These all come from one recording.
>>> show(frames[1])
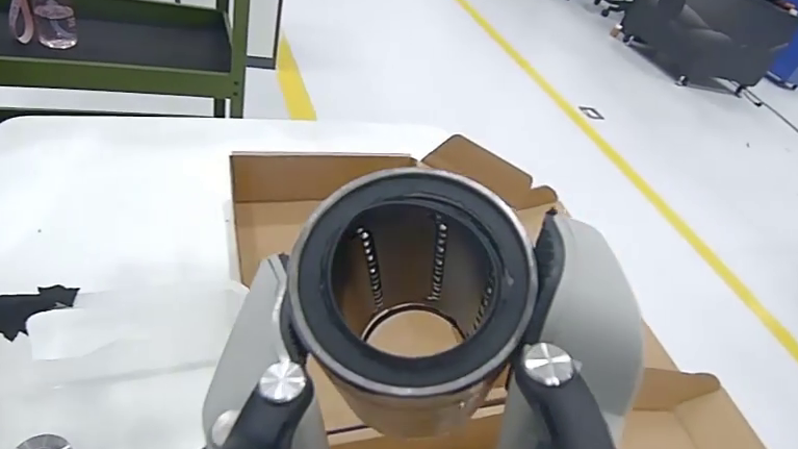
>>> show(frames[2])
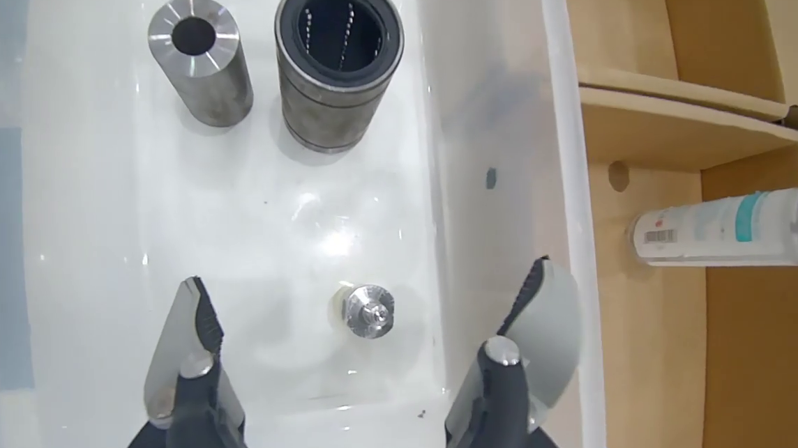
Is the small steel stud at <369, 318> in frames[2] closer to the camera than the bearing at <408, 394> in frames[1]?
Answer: no
